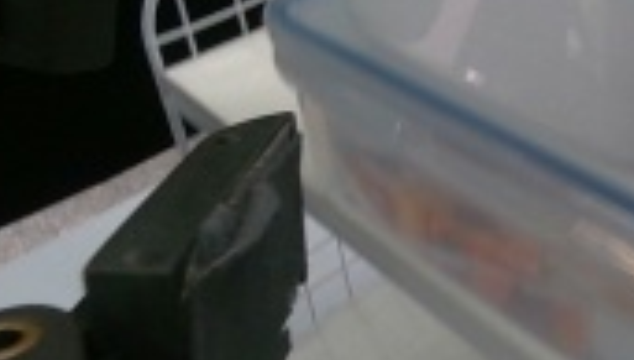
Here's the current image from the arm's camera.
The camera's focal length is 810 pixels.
quick q: point (x=424, y=94) under 12 cm from the cam?
A) No B) Yes

A

Which sits further from the lens, point (x=480, y=205) or point (x=405, y=217)?
A) point (x=405, y=217) B) point (x=480, y=205)

A

What's the camera-distance offset of point (x=272, y=31) beyond point (x=528, y=105)?
A) 2.9 cm B) 5.8 cm C) 11.6 cm D) 1.5 cm

B

At what distance from the camera does point (x=35, y=154) appear?
A) 84.4 cm B) 133.3 cm C) 53.5 cm D) 33.9 cm

B

Estimate how far from the lens point (x=550, y=94) is.
A) 27.0 cm B) 15.7 cm

B

Estimate, in the real 3D scene, the distance from point (x=405, y=217) to point (x=272, y=31).
A) 6.2 cm B) 3.0 cm

A

Please estimate how far point (x=424, y=94) lies from point (x=480, y=205).
A) 4.4 cm B) 2.9 cm

B

